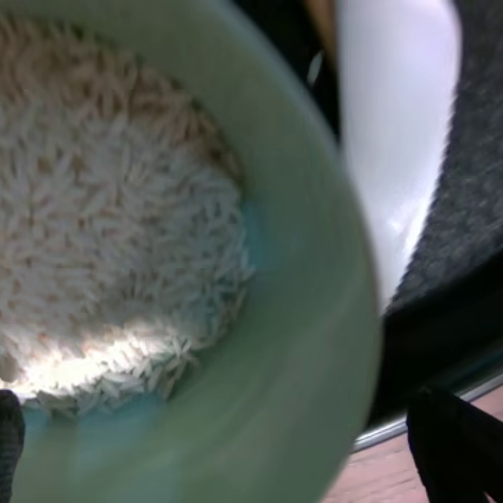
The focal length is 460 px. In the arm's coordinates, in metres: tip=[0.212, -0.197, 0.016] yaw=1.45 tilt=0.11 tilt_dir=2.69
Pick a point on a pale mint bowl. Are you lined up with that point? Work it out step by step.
Pale mint bowl: at (246, 440)
Where the gripper would land: (212, 390)
Error right in the image ≈ 0.006 m
Error up in the image ≈ -0.002 m
Image right, in the arm's axes = (cos(yaw), sin(yaw)) = (cos(1.45), sin(1.45)) = (0.121, 0.993)
Image up, in the arm's axes = (-sin(yaw), cos(yaw)) = (-0.993, 0.121)
Move = error right × image right + error up × image up = 0.006 × (0.121, 0.993) + (-0.002) × (-0.993, 0.121) = (0.003, 0.006) m
Goal = tip + move = (0.212, -0.197) + (0.003, 0.006) = (0.215, -0.191) m
Distance to move = √(0.003² + 0.006²) = 0.007 m
Lined up (within 0.02 m)? 0.007 < 0.02, so yes
